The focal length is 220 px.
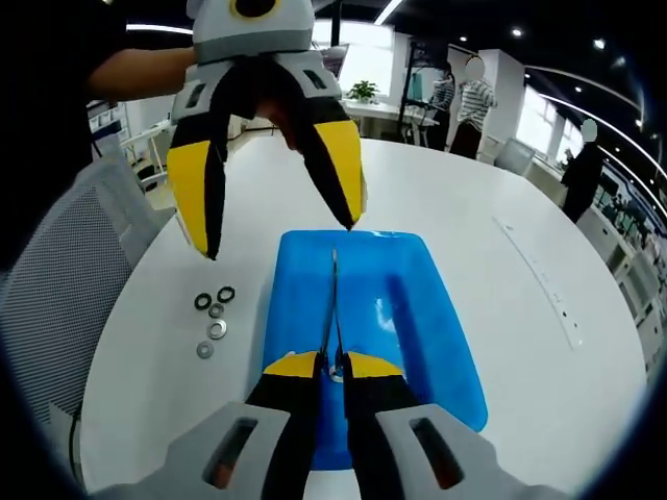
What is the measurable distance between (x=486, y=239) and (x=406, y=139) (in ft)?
7.248

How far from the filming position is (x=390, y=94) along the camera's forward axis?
318.7cm

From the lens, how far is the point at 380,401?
64 mm

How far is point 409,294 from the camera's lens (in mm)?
192

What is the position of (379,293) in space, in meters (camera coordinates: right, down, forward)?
(0.042, 0.036, 0.203)

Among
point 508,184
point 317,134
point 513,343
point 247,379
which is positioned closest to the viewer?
point 317,134

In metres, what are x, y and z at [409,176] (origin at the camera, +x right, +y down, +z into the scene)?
(0.159, -0.169, 0.435)

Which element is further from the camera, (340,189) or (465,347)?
(465,347)

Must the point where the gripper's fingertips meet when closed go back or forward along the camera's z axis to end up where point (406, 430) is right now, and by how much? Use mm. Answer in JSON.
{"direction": "back", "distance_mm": 80}

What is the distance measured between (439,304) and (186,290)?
23.3cm

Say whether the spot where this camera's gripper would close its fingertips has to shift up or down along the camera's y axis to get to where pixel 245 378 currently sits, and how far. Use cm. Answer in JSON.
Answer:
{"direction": "down", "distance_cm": 3.0}

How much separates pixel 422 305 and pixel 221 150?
0.173m

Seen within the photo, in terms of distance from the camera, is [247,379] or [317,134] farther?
[247,379]

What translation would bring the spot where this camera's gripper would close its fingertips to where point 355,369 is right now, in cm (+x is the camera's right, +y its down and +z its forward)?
(0.5, -1.1, -3.6)

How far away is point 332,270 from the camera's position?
0.673 ft

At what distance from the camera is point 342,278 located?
21.1 centimetres

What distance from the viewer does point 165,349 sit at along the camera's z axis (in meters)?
0.138

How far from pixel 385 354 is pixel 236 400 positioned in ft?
0.389

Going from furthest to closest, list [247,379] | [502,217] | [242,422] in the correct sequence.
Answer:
[502,217]
[247,379]
[242,422]

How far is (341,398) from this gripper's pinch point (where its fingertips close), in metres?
0.038

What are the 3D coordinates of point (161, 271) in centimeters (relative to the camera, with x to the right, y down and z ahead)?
(-20.5, 1.9, 20.0)

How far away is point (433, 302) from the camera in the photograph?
0.154 m

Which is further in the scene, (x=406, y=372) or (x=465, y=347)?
(x=406, y=372)

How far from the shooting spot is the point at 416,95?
52.53 inches

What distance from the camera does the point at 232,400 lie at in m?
0.121

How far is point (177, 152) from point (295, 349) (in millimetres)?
149
